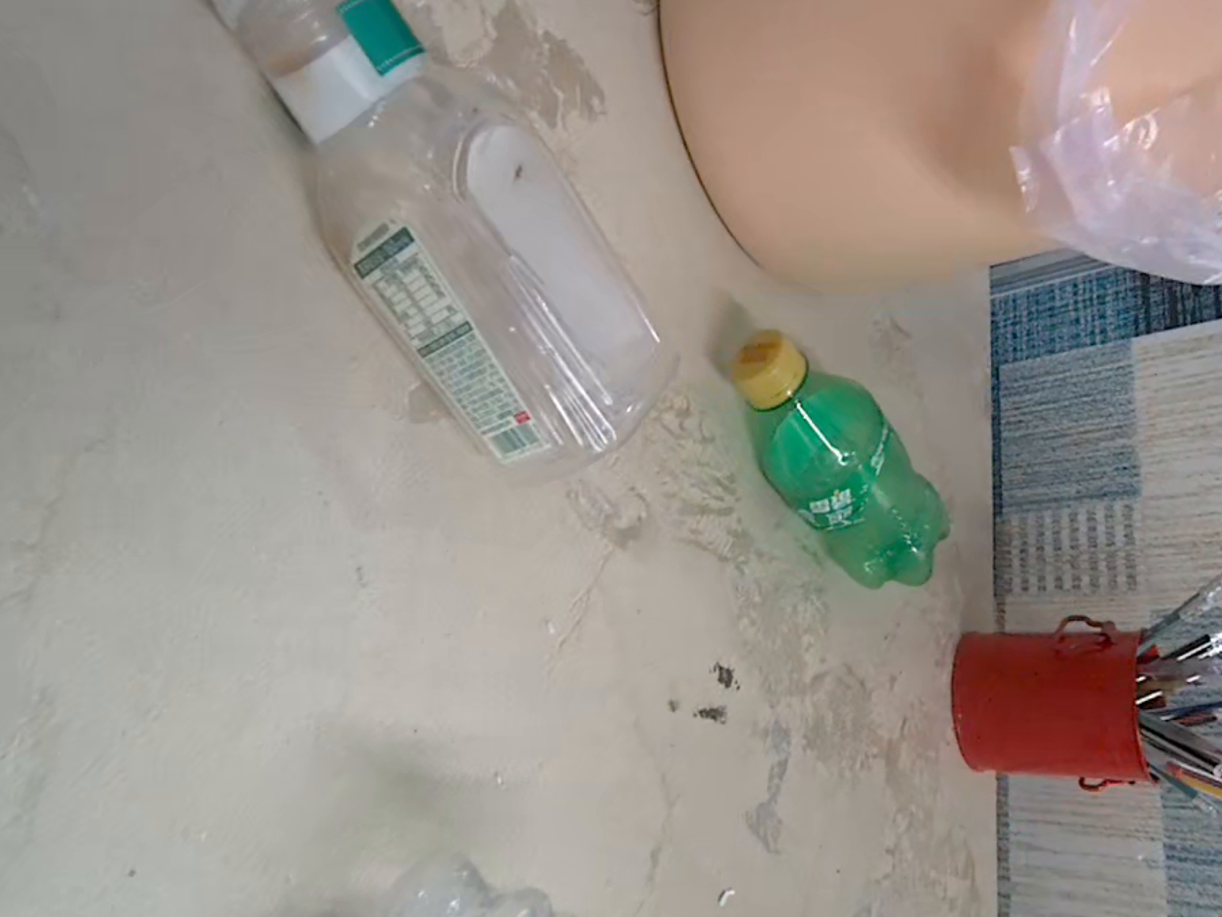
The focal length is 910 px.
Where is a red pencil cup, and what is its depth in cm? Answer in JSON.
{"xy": [1039, 685], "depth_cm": 58.9}
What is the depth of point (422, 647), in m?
0.286
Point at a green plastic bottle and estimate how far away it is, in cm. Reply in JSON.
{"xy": [831, 453], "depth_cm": 42.1}
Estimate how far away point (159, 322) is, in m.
0.232
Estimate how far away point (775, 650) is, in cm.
44.9
